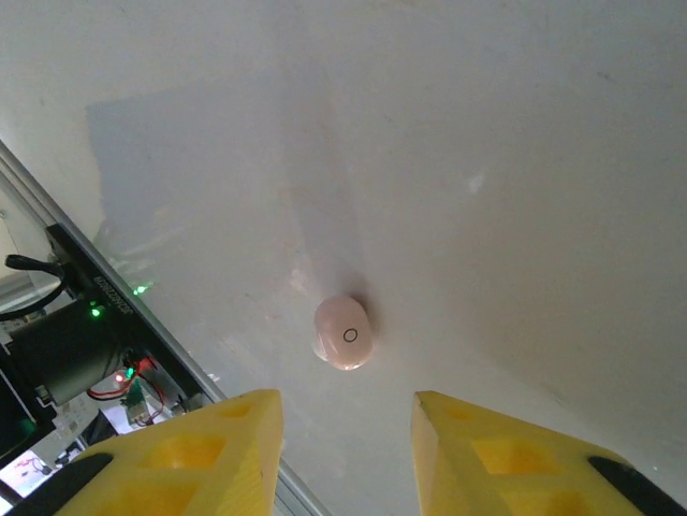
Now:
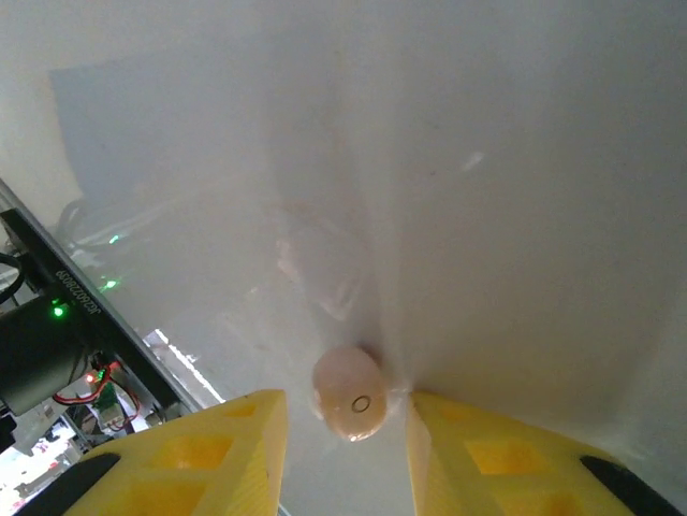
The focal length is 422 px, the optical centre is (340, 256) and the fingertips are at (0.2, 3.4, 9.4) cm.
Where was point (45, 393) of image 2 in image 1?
[80, 388]
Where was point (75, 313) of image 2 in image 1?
[110, 313]
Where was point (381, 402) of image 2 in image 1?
[367, 338]
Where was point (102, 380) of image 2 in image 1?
[131, 377]
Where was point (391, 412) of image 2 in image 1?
[377, 349]
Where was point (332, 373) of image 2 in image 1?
[328, 314]
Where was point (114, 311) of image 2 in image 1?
[146, 311]
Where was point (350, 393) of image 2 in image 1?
[341, 327]
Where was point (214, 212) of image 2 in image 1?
[237, 204]
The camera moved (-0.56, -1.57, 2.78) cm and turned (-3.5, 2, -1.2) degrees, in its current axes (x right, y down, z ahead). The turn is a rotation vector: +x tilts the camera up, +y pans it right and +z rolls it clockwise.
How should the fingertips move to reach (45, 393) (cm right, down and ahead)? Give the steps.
In image 1: (80, 388)
Lens distortion: small
Without the rotation = (80, 388) rotated by (3.5, -2, 1.2) degrees = (61, 357)
Shift in y = 357 - 393 = -36 px
Pixels from centre = 357 - 256 = 101 px
Depth = (focal length * move down - pixels from centre * move ahead) / shift = (422 * (-1.57) - 101 * 2.78) / (-36) = (-662.54 - 280.78) / (-36) = -943.32 / (-36) = 26.2 cm
Right of the camera: about -18.5 cm
Down from the camera: about 8.7 cm
From the fingertips = (right, down, depth) - fingertips = (-18.5, 8.7, 26.2) - (0.2, 3.4, 9.4) = (-18.7, 5.3, 16.8) cm
Between the fingers? no
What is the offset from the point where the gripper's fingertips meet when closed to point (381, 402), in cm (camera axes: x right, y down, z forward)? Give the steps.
In image 1: (367, 338)
Lens distortion: small
Without the rotation = (367, 338) rotated by (3.5, -2, 1.2) degrees = (351, 312)
Shift in y = 312 - 402 = -90 px
Pixels from centre = 312 - 256 = 56 px
Depth = (focal length * move down - pixels from centre * move ahead) / shift = (422 * (-1.57) - 56 * 2.78) / (-90) = (-662.54 - 155.68) / (-90) = -818.22 / (-90) = 9.1 cm
Right of the camera = (x - centre x) * depth / focal length = (381 - 340) * 9.1 / 422 = 0.9 cm
Down from the camera = (y - centre y) * depth / focal length = (402 - 256) * 9.1 / 422 = 3.1 cm
From the fingertips = (right, down, depth) - fingertips = (0.9, 3.1, 9.1) - (0.2, 3.4, 9.4) = (0.7, -0.3, -0.3) cm
Between the fingers? yes
